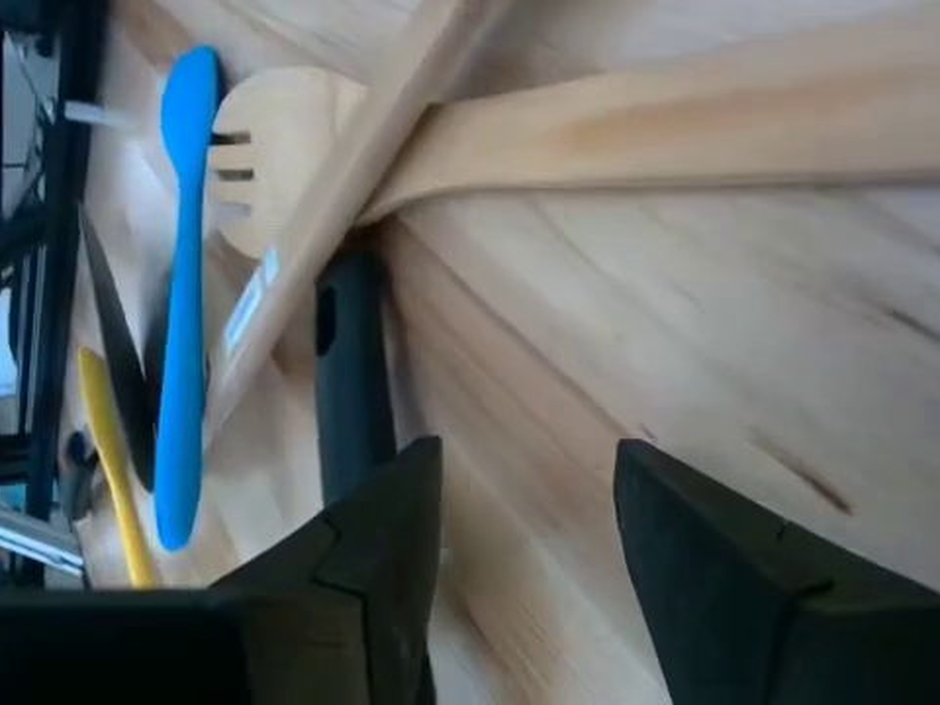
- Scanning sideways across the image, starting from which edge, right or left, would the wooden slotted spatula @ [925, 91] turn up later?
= left
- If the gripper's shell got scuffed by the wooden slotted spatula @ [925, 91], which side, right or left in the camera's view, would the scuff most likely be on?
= right
